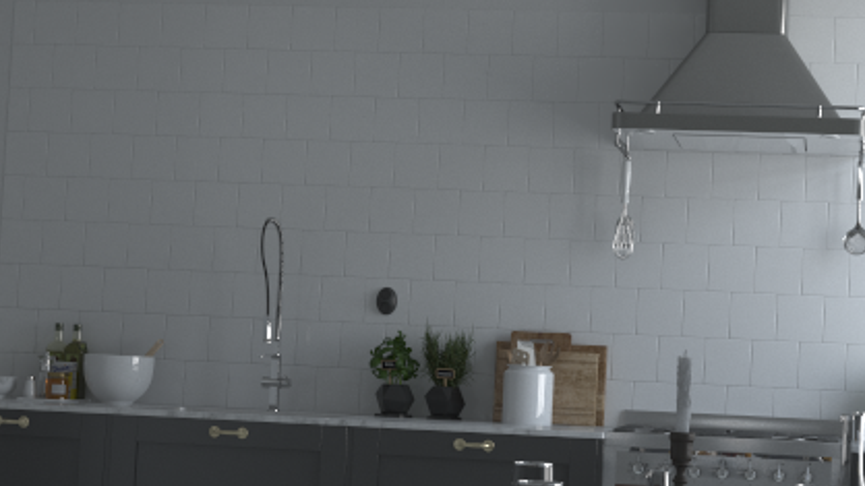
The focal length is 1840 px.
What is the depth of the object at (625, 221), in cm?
651.0
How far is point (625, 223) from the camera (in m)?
6.532
